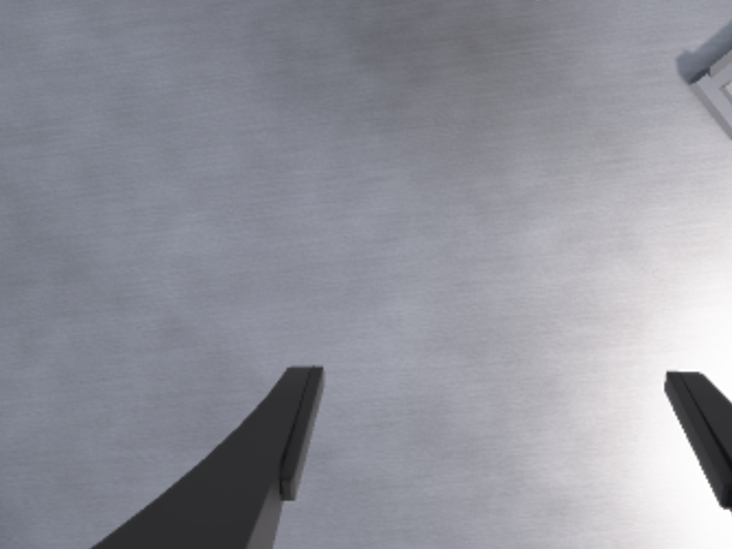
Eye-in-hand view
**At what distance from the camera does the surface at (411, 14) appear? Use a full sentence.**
The z-distance from the camera to the surface at (411, 14) is 0.266 meters.

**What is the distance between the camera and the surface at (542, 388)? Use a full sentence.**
Looking through the camera, the surface at (542, 388) is about 0.308 meters away.

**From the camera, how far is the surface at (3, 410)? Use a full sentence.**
Along the camera's viewing axis, the surface at (3, 410) is 0.336 meters out.

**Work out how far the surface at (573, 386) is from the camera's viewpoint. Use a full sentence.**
The depth at the surface at (573, 386) is 0.306 meters.

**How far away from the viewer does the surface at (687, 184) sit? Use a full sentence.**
The camera sees the surface at (687, 184) at a depth of 0.275 meters.

